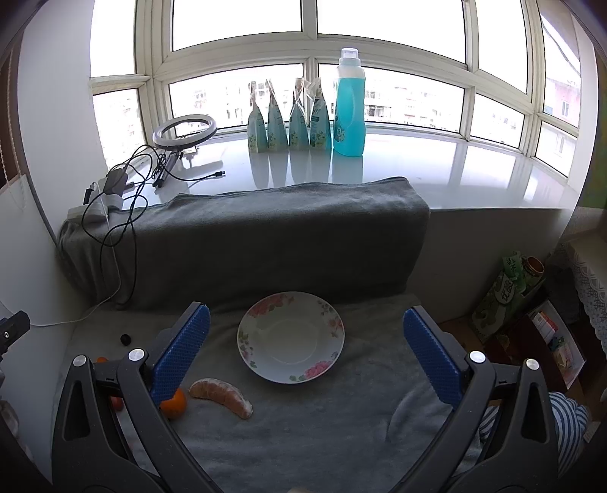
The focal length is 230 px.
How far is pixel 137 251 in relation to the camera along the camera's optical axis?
35.4 cm

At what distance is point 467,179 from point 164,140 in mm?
955

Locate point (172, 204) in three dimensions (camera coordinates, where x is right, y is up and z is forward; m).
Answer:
(-0.245, 0.064, 0.383)

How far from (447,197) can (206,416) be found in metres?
0.60

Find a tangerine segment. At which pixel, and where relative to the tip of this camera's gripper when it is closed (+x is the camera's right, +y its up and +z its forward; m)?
[222,396], offset (-0.127, -0.206, 0.155)

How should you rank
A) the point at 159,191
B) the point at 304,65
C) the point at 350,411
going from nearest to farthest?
1. the point at 350,411
2. the point at 159,191
3. the point at 304,65

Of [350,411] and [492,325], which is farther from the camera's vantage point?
[492,325]

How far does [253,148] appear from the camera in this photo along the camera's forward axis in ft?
2.18

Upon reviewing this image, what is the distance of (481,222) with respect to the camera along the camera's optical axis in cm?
40.8

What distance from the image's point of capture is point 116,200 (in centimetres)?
38.9

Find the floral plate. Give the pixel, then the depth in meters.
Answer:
(291, 336), 0.387 meters

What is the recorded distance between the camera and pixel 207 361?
1.127 feet

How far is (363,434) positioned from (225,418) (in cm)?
20.8

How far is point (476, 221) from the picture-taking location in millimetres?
406

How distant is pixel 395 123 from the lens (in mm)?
1032

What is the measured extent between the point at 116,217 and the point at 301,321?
434 mm

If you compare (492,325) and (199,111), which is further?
(199,111)

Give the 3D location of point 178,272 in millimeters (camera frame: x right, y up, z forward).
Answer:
(-238, -62, 393)

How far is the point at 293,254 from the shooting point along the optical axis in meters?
0.39
